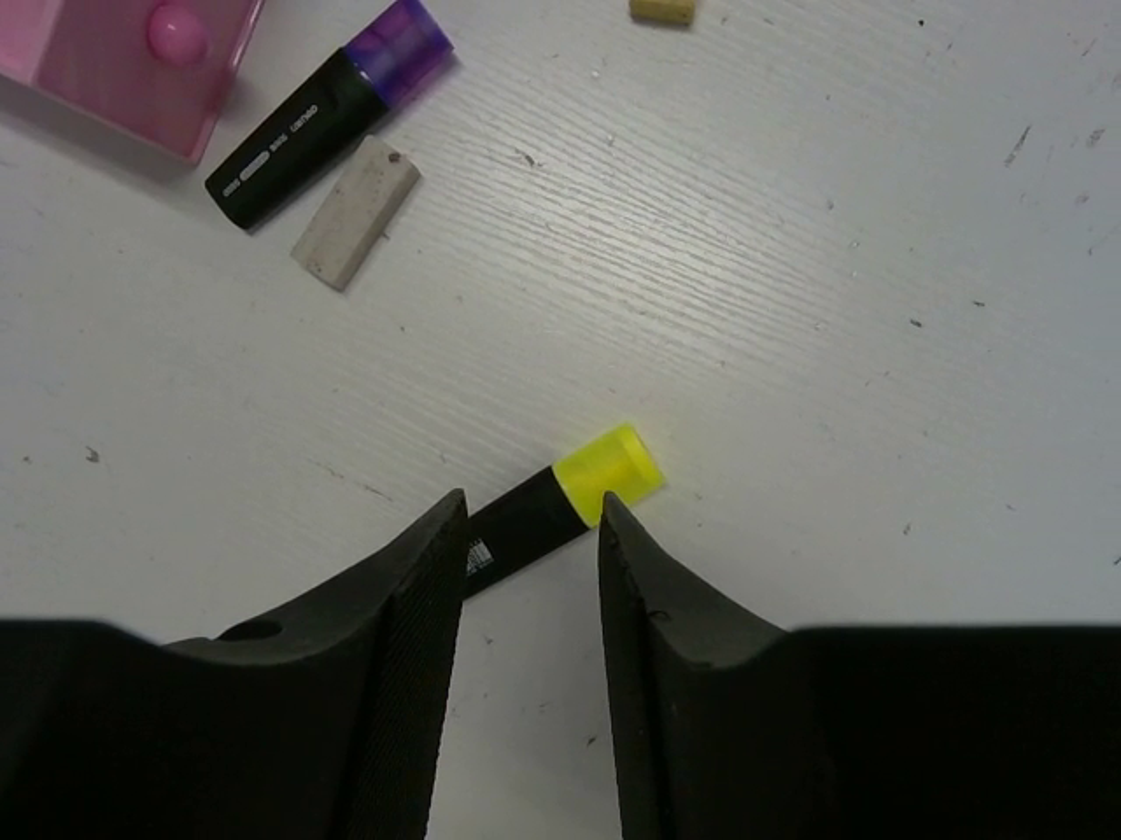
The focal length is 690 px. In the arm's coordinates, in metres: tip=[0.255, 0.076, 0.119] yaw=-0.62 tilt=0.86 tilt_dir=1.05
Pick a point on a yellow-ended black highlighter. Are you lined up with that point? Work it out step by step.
Yellow-ended black highlighter: pixel (550, 508)
Going straight down, the gripper lands at: (572, 469)
Gap right in the image: about -0.007 m
Gap up in the image: about -0.015 m
Image right, in the arm's axes = (cos(yaw), sin(yaw)) = (cos(-0.62), sin(-0.62)) = (0.814, -0.581)
Image up, in the arm's axes = (-sin(yaw), cos(yaw)) = (0.581, 0.814)
Move = gap right * image right + gap up * image up = -0.007 * (0.814, -0.581) + (-0.015) * (0.581, 0.814) = (-0.014, -0.008) m
Goal = tip + move = (0.255, 0.076) + (-0.014, -0.008) = (0.241, 0.068) m
Distance to move = sqrt((-0.014)^2 + (-0.008)^2) = 0.016 m
Lined up (within 0.02 m)? 0.016 < 0.02, so yes
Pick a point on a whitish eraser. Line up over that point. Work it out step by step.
Whitish eraser: pixel (379, 175)
Going straight down, the gripper lands at: (572, 469)
Gap right in the image: about -0.071 m
Gap up in the image: about 0.104 m
Image right, in the arm's axes = (cos(yaw), sin(yaw)) = (cos(-0.62), sin(-0.62)) = (0.814, -0.581)
Image up, in the arm's axes = (-sin(yaw), cos(yaw)) = (0.581, 0.814)
Move = gap right * image right + gap up * image up = -0.071 * (0.814, -0.581) + 0.104 * (0.581, 0.814) = (0.003, 0.126) m
Goal = tip + move = (0.255, 0.076) + (0.003, 0.126) = (0.258, 0.202) m
Distance to move = sqrt(0.003^2 + 0.126^2) = 0.126 m
Already lined up (within 0.02 m)? 0.126 >= 0.02, so no
